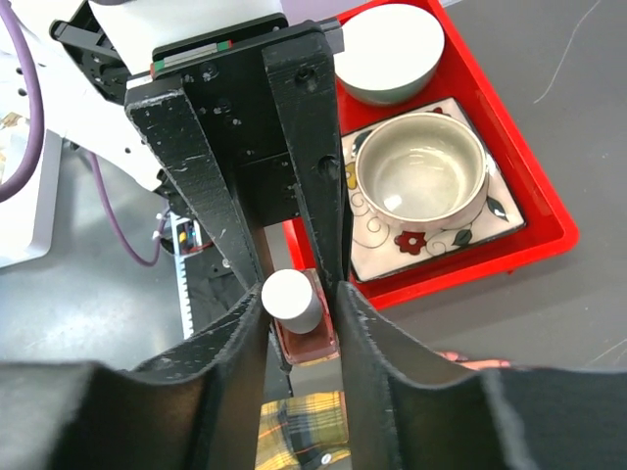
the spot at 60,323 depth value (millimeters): 574
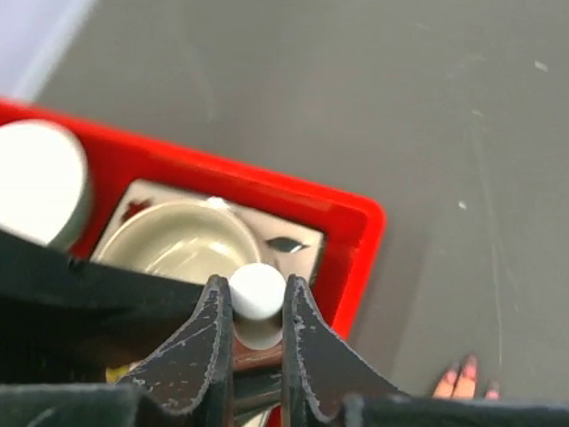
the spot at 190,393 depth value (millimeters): 71
